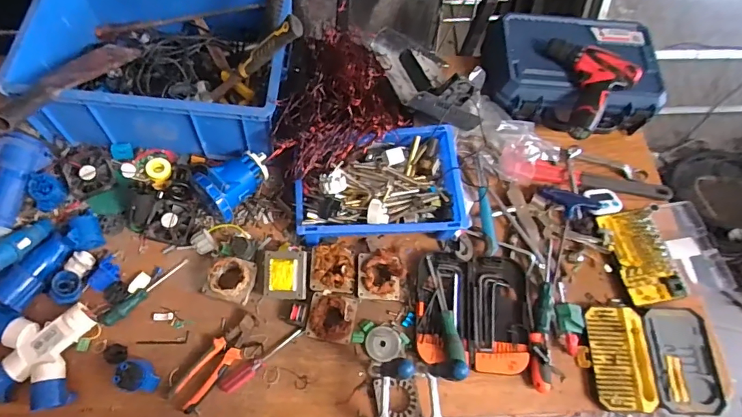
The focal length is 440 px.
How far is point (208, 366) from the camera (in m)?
0.745
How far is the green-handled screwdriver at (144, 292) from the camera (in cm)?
80.0
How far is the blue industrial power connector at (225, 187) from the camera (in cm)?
82.1
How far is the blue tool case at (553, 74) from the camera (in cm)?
96.6
